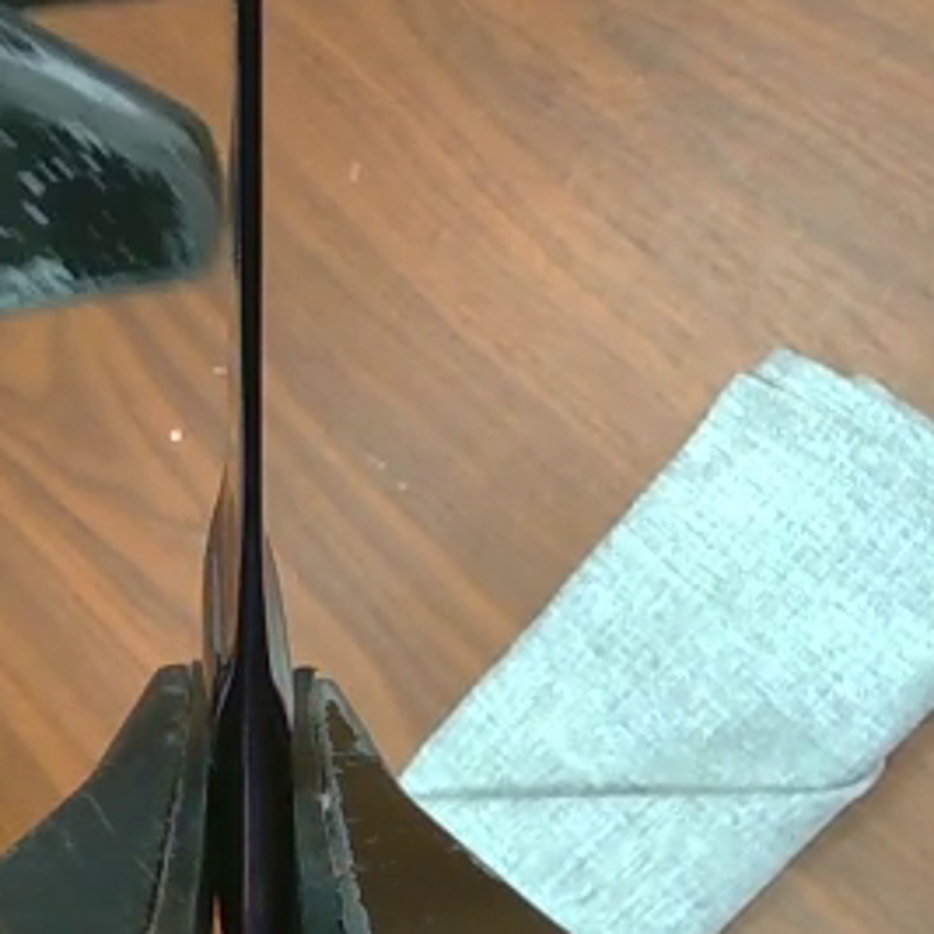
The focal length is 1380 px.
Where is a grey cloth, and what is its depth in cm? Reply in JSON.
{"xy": [718, 683], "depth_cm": 34.2}
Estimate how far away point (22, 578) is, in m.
0.484
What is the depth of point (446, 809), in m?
0.370
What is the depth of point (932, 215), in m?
0.350
